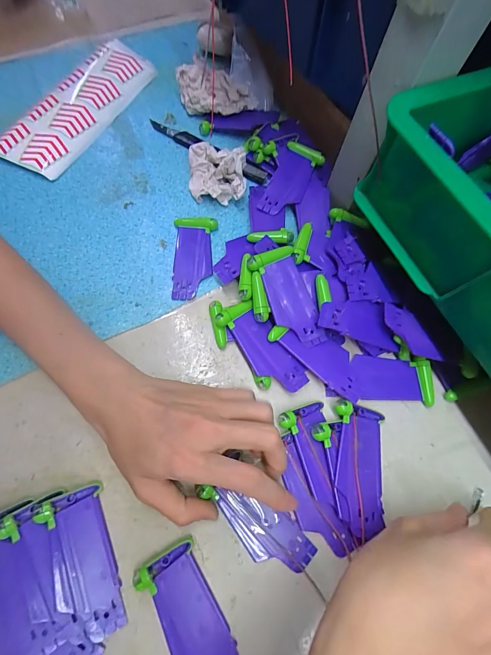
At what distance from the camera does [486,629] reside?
16.0 cm

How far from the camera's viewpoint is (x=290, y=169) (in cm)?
33.1

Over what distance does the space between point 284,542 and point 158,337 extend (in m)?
0.187

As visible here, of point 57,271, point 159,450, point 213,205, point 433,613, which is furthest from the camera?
point 213,205

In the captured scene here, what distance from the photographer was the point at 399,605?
0.165 m

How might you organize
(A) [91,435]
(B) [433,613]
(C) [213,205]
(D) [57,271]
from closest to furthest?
(B) [433,613], (A) [91,435], (D) [57,271], (C) [213,205]

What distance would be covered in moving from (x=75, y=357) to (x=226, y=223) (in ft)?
0.650

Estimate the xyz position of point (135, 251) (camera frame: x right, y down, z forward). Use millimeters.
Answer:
(-110, -77, 313)

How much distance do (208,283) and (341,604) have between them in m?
0.246

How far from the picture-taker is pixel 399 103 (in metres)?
0.204

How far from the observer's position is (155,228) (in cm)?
32.5

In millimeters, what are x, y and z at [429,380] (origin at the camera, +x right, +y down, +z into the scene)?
(159, 45, 281)

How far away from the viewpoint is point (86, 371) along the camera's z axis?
235 mm

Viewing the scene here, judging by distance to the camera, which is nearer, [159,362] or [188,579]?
[188,579]

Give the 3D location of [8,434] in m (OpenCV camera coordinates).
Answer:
(-0.189, 0.085, 0.252)

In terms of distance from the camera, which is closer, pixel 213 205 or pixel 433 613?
pixel 433 613

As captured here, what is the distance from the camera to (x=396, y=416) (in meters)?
0.275

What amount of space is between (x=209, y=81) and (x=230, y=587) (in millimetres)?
479

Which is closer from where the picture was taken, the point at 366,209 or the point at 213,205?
the point at 366,209

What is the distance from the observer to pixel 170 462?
0.208 m

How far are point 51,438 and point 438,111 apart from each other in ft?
1.227

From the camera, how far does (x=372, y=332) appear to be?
0.275 m

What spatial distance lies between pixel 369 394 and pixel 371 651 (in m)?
0.158
